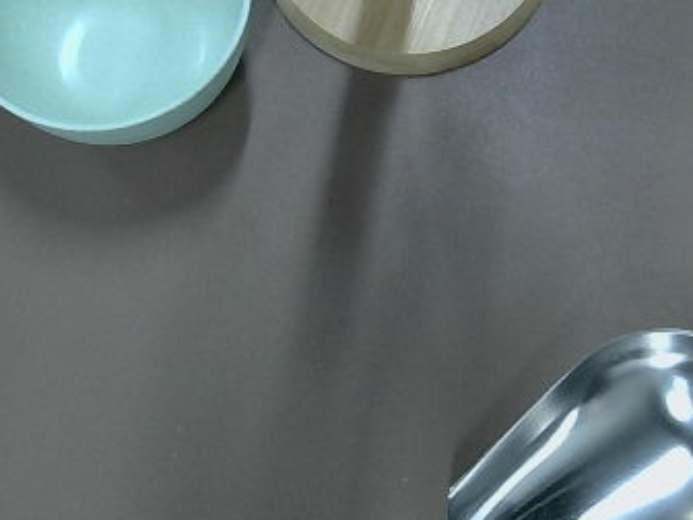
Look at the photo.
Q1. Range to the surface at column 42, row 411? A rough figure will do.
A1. ~441 mm.

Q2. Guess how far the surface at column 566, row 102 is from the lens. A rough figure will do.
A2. ~473 mm.

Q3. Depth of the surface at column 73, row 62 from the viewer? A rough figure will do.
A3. ~487 mm.

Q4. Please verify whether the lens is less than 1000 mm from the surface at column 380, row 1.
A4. Yes.

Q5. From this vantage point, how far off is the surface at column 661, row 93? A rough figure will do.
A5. ~471 mm.

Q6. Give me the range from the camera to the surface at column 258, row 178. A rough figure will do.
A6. ~471 mm.

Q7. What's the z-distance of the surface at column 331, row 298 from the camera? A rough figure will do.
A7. ~450 mm.

